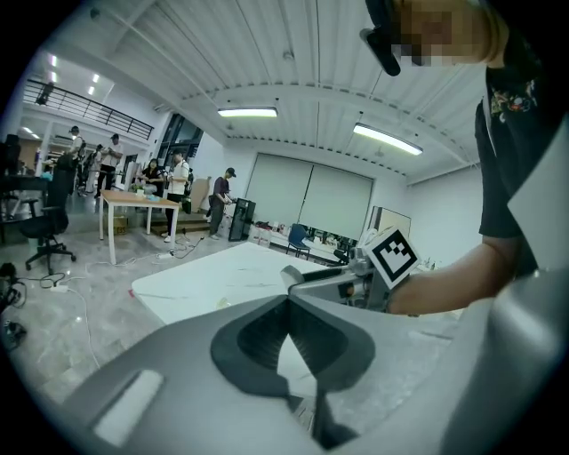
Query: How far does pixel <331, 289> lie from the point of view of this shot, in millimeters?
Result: 171 mm
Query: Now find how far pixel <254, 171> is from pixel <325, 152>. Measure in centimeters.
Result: 215.6 cm
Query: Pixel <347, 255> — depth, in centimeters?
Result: 288.6 cm
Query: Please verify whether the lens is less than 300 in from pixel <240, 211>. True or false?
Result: true
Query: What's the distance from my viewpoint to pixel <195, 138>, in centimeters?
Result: 406.5 cm
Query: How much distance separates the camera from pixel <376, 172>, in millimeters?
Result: 3065 mm
